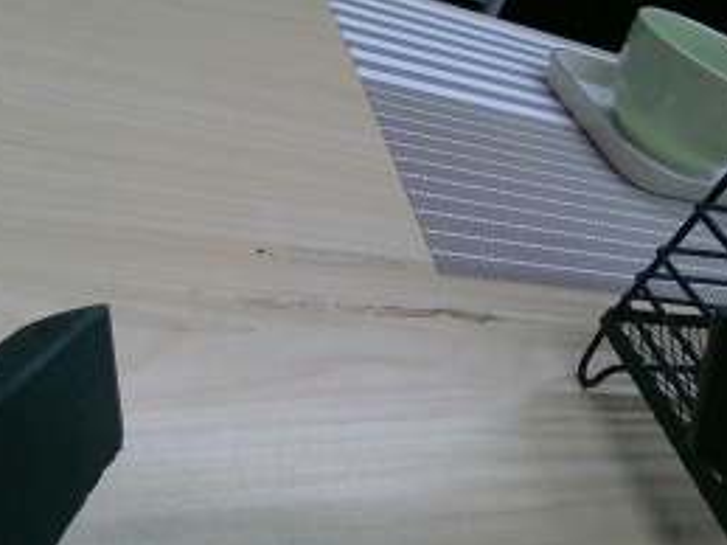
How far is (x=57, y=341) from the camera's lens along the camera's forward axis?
73 millimetres

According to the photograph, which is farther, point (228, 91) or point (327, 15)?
point (327, 15)

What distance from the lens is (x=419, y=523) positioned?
163 mm

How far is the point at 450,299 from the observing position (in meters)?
0.23

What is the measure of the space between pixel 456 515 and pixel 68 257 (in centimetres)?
13.9

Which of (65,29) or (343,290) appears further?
(65,29)

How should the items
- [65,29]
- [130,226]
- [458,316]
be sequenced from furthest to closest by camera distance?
[65,29], [458,316], [130,226]

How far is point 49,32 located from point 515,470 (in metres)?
0.27

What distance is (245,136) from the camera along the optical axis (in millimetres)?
264

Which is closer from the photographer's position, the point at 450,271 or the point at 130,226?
the point at 130,226

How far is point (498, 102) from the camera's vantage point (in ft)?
1.25

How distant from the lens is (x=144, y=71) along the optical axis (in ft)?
0.90

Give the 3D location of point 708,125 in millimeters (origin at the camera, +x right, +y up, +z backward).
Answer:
(200, 85, -358)

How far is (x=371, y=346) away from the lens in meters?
0.20

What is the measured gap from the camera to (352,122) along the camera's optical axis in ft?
1.00

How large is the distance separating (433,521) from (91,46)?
0.25m

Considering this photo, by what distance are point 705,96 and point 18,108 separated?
347mm

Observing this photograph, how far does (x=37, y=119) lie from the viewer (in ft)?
0.74

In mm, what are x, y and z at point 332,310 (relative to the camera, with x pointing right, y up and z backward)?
(-11, -13, -209)

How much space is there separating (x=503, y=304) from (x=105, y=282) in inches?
5.76

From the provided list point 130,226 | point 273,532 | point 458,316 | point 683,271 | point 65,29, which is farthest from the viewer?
point 683,271

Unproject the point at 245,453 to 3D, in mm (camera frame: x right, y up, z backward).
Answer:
(-31, -48, -161)

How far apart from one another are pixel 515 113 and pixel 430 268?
180mm
